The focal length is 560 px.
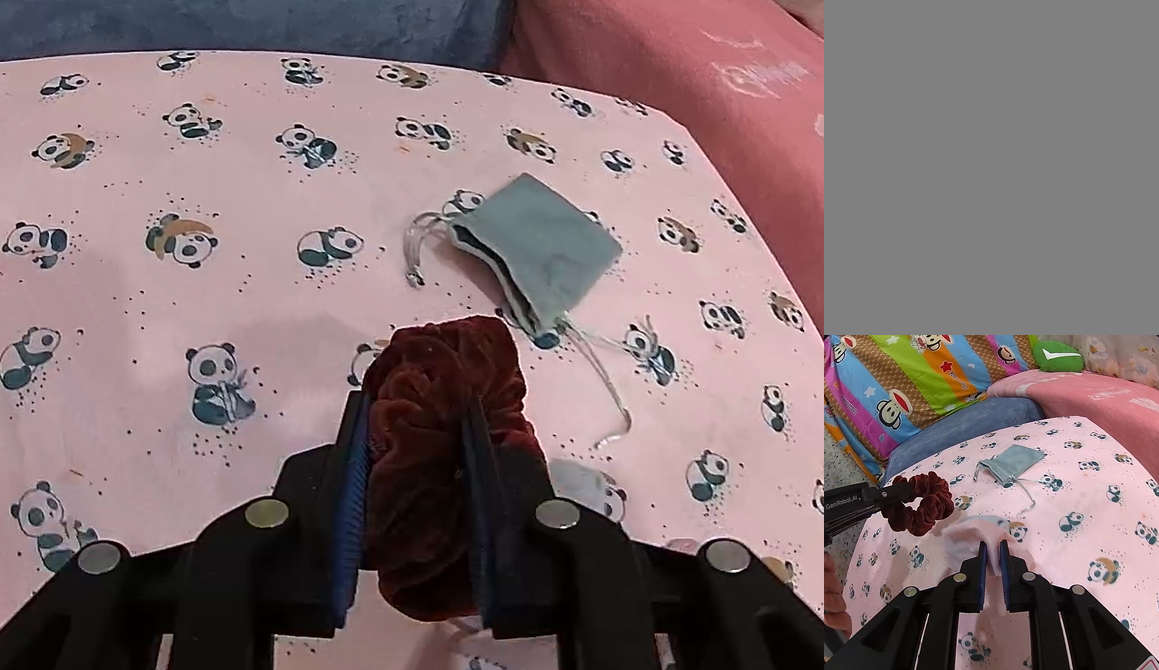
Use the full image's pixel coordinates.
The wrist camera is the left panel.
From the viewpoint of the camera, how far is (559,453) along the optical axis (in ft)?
0.759

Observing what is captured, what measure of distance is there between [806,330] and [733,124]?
0.221 metres

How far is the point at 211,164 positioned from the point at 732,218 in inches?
14.34

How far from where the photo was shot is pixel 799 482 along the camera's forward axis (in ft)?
0.827

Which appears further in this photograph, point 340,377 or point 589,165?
point 589,165

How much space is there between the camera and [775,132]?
408 millimetres

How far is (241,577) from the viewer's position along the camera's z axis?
0.220 feet

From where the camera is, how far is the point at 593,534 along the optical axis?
0.243ft

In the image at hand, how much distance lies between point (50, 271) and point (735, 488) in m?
0.342

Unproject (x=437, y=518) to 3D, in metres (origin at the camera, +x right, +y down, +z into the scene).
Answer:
(0.005, 0.038, 0.110)

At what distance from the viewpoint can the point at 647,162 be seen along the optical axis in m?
0.375

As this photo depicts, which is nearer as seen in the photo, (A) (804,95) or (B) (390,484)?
(B) (390,484)

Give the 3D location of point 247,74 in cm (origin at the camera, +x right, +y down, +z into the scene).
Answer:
(-10.6, -16.2, 31.6)

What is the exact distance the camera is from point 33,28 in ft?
1.008

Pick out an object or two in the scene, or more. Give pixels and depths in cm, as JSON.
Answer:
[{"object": "pink blanket", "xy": [814, 144], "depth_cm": 40.3}, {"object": "panda-print sheet", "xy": [42, 307], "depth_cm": 20.4}, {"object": "dark red velvet scrunchie", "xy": [434, 471], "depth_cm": 11.3}, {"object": "grey drawstring pouch", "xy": [542, 244], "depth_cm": 27.9}]

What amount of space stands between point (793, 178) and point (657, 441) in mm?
331

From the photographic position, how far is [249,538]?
7.5cm

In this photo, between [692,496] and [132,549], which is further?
[692,496]
